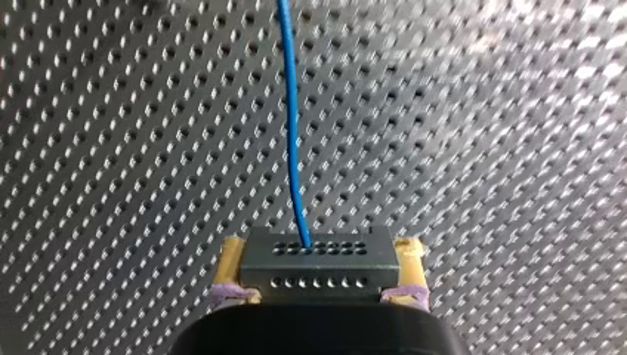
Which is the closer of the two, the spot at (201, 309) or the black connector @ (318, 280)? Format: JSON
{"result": "black connector @ (318, 280)"}

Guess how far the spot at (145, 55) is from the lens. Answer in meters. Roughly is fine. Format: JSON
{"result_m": 0.33}

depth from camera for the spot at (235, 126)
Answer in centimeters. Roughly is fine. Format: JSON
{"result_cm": 34}

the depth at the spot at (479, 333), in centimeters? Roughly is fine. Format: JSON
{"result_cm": 40}

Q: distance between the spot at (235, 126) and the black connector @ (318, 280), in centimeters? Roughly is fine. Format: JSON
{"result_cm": 25}

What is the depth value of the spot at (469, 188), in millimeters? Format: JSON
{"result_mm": 357}

